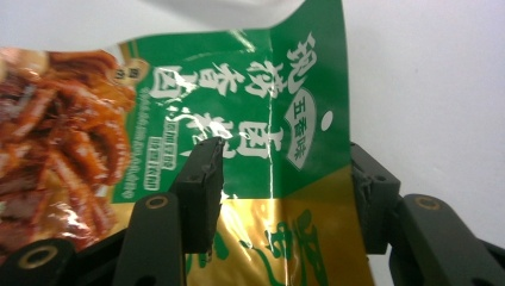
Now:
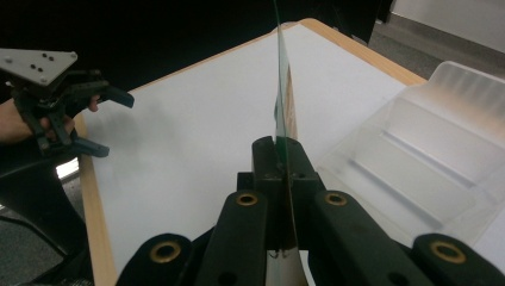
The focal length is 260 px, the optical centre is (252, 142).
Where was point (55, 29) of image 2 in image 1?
out of view
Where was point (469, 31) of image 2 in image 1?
out of view
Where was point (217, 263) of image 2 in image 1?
on the gripper
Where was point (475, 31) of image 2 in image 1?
out of view
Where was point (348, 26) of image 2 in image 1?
out of view
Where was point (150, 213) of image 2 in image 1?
out of view
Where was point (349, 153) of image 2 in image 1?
out of view
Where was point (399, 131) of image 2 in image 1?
out of view
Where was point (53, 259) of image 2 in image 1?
out of view
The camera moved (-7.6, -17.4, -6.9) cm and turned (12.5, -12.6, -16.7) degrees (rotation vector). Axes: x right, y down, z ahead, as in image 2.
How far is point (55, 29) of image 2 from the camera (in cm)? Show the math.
Match in image 1: out of view, so can't triangulate
Estimated depth ≈ 72.1 cm
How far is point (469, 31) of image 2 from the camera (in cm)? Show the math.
Match in image 1: out of view, so can't triangulate
Estimated depth ≈ 138.4 cm
